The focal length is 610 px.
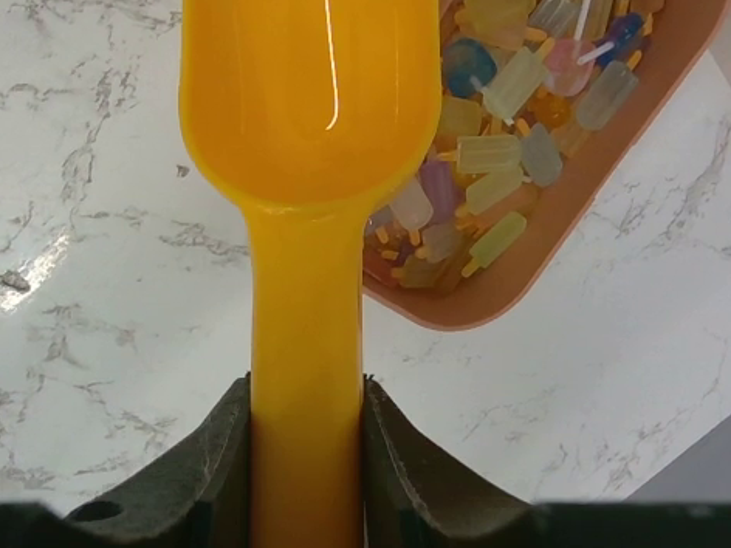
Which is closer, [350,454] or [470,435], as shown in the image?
[350,454]

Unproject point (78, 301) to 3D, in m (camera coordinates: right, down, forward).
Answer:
(-0.121, 0.011, 0.245)

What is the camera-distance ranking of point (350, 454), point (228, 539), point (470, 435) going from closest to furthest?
1. point (228, 539)
2. point (350, 454)
3. point (470, 435)

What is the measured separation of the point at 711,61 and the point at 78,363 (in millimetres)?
326

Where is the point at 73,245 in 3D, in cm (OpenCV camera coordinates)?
(-11.8, -1.2, 23.7)

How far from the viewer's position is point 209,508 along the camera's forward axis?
0.229 feet

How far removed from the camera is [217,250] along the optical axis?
25.8 centimetres

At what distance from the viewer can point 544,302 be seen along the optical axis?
32.4 cm

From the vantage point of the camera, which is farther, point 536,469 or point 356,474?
point 536,469

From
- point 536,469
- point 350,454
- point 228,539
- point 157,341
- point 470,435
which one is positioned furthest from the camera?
point 536,469

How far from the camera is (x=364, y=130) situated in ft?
0.43

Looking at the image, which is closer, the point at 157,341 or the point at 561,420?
the point at 157,341

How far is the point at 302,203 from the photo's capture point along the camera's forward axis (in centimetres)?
12.5

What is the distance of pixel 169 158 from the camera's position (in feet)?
0.78

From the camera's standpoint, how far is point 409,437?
0.331 feet

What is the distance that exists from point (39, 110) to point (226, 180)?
134 millimetres

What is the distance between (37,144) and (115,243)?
0.154ft

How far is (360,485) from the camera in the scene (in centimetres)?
11.9

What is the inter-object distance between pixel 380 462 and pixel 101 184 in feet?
0.61

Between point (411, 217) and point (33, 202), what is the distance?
5.95 inches

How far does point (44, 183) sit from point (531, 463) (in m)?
0.30

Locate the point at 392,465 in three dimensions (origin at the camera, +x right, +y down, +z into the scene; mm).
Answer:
(4, 28, 89)

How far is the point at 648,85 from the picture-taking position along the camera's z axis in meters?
0.26
